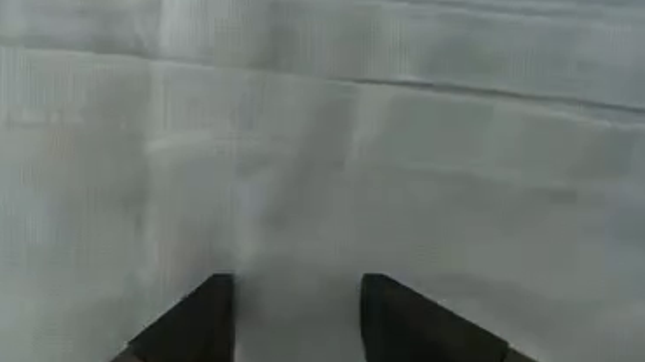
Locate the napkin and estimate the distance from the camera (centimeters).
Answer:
[243,110], 11.6 centimeters

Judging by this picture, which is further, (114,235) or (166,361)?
(114,235)

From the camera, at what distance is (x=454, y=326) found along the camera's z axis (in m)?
0.083

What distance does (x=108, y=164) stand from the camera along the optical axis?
0.115 meters

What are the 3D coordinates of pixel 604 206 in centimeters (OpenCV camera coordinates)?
(5.5, 0.5, 12.0)

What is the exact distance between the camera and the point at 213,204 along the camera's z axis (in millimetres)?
115

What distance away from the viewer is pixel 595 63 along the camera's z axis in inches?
4.74

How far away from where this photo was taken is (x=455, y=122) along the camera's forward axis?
0.118m

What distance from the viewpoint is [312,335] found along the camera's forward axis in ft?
0.385

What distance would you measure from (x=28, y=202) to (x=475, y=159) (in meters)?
0.094

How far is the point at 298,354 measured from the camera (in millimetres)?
117

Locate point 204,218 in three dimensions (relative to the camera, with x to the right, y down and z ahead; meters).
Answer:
(-0.025, 0.008, 0.115)

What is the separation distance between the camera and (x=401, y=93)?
11.8 cm

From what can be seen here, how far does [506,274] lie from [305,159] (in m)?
0.046

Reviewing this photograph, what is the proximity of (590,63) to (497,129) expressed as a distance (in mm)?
22
